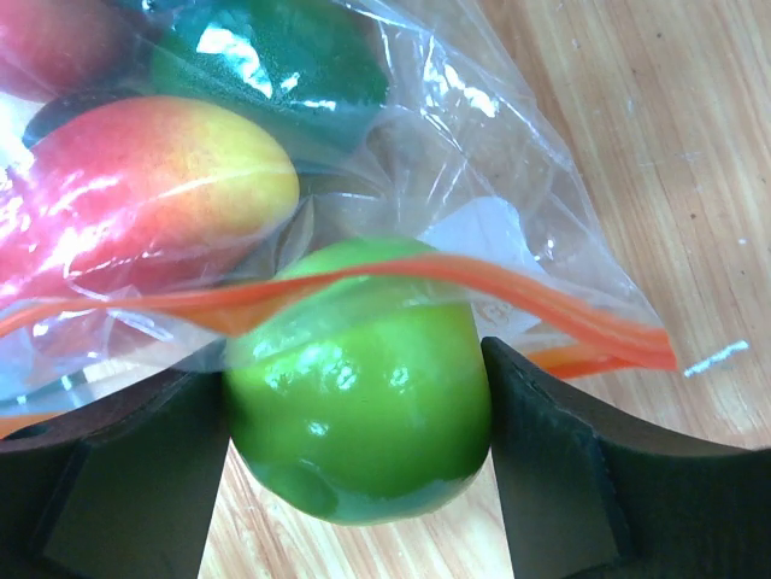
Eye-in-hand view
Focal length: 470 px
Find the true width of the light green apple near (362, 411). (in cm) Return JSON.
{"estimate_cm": 6.5}

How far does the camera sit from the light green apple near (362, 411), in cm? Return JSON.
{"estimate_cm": 10.1}

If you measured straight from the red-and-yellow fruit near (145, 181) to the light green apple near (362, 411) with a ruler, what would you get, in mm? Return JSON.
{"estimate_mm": 85}

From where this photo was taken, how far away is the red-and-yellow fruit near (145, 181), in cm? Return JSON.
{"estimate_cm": 12.5}

